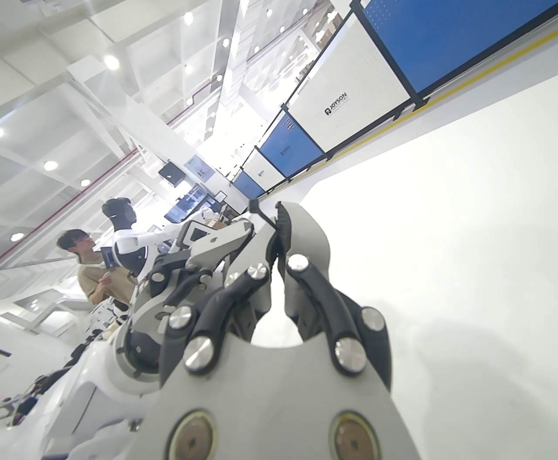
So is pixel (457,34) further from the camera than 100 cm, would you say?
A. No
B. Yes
B.
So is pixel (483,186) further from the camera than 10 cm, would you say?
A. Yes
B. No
A.
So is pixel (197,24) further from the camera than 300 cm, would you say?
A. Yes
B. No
A.
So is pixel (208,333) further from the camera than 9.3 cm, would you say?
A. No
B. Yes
A.
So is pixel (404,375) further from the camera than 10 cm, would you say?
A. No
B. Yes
B.
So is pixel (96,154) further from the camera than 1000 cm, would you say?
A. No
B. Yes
A.
